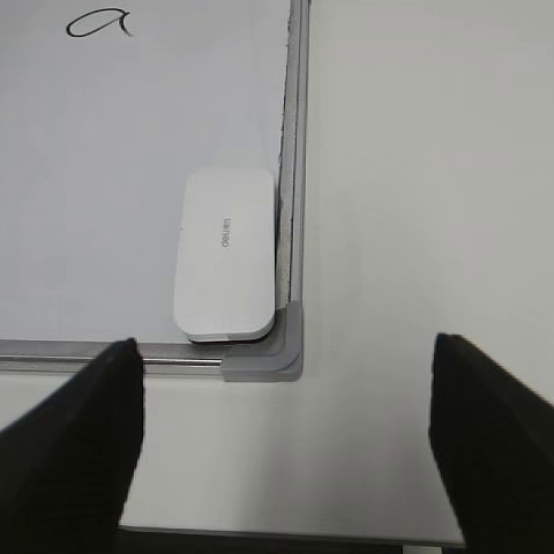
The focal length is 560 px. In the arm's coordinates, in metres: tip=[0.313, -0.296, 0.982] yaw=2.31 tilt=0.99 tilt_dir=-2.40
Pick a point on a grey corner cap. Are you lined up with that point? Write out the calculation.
Grey corner cap: at (270, 360)
Where the gripper would land if lowered vertically: (284, 518)
Offset right in the image ≈ -0.006 m
Offset up in the image ≈ 0.085 m
Image right, in the arm's axes = (cos(yaw), sin(yaw)) = (cos(2.31), sin(2.31)) = (-0.674, 0.739)
Image up, in the arm's axes = (-sin(yaw), cos(yaw)) = (-0.739, -0.674)
Move = offset right × image right + offset up × image up = -0.006 × (-0.674, 0.739) + 0.085 × (-0.739, -0.674) = (-0.059, -0.062) m
Goal = tip + move = (0.313, -0.296) + (-0.059, -0.062) = (0.254, -0.358) m
Distance to move = √((-0.059)² + (-0.062)²) = 0.086 m
Lined up (within 0.02 m)? 0.086 ≥ 0.02, so no
